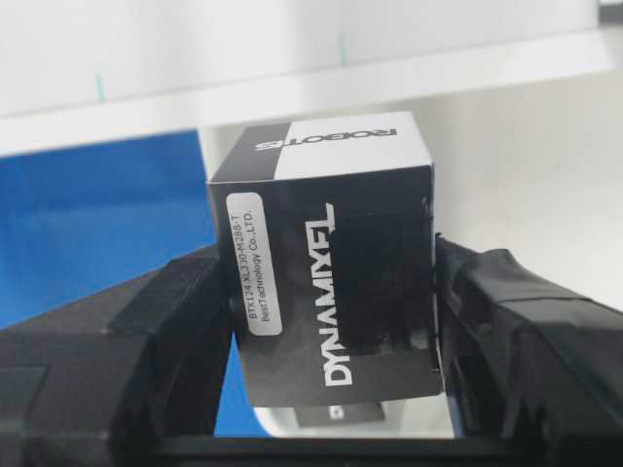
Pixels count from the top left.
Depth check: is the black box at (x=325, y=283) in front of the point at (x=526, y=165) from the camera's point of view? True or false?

True.

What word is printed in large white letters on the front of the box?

The large white letters spell DYNAMIXEL.

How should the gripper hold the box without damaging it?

Squeeze gently on opposite sides.

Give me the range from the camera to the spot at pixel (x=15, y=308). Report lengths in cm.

40.3 cm.

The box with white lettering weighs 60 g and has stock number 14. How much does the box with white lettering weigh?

60 g

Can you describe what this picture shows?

A mostly black box with white lettering is between the dark fingers of a gripper. Behind it are white surfaces and a flat-looking blue area on the left.

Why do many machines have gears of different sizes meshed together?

Meshing gears of different sizes lets a machine trade speed for turning force, or the other way round.

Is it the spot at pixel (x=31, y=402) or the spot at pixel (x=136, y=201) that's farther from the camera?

The spot at pixel (x=136, y=201).

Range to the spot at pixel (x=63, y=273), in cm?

39.0 cm.

